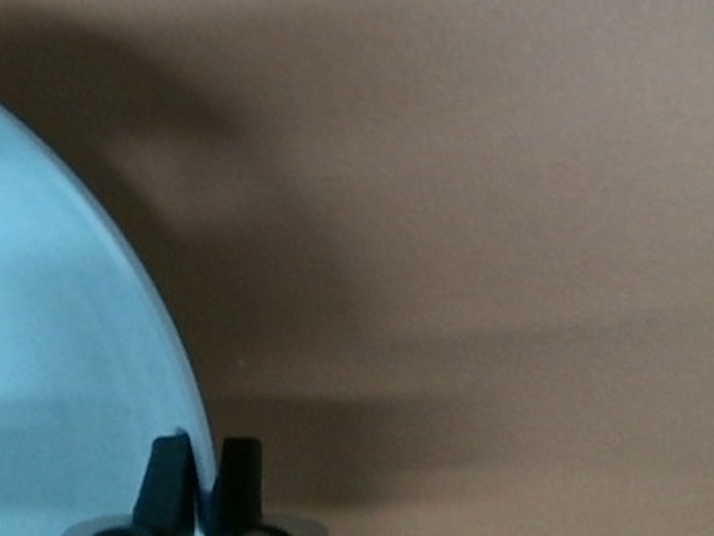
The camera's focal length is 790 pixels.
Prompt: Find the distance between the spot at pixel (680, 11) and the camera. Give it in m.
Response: Its depth is about 0.155 m.

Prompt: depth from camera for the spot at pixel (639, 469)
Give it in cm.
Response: About 19.2 cm.

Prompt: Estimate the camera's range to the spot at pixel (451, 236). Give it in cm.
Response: It's 16.9 cm away.

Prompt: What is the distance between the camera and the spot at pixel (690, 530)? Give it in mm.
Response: I'd say 199 mm.

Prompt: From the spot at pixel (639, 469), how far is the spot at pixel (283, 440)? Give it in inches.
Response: 3.2 in or so.

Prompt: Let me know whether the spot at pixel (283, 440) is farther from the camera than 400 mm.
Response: No.

